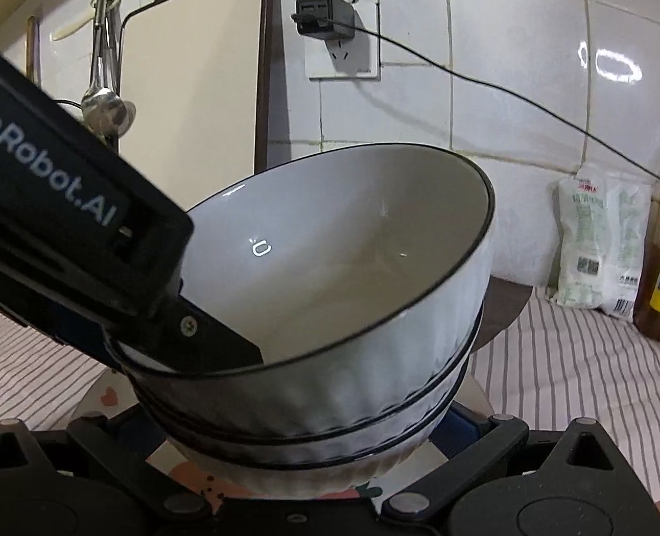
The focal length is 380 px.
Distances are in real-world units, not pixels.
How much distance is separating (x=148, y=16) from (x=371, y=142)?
0.39 meters

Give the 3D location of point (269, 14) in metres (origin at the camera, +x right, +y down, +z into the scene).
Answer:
(-0.062, -0.305, 0.372)

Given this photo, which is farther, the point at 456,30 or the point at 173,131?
the point at 173,131

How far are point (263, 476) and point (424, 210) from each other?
0.10 m

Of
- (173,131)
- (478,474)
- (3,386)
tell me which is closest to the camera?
(478,474)

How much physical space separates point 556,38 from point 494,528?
1.403ft

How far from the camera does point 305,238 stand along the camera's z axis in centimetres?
15.1

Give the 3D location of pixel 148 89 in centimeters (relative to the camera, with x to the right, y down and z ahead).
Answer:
(-25.3, -26.8, 45.8)

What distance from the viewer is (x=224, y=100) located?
1.371 feet

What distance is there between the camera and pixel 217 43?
0.40 metres

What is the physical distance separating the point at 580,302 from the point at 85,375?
45.8cm

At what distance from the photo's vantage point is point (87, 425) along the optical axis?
0.07 m

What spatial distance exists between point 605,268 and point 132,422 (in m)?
0.40

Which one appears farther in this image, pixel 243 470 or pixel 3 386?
pixel 3 386

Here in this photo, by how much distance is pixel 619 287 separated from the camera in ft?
0.99

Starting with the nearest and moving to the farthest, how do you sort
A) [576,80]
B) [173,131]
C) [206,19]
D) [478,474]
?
[478,474]
[576,80]
[206,19]
[173,131]

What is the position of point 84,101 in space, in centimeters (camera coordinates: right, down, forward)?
(-36.5, -27.0, 45.0)

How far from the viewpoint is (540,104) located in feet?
1.06

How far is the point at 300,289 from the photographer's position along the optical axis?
149 mm

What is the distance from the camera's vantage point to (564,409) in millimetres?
213

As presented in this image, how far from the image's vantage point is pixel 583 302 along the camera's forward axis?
0.33 meters

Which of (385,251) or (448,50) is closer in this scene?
(385,251)

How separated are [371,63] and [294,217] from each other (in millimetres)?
311
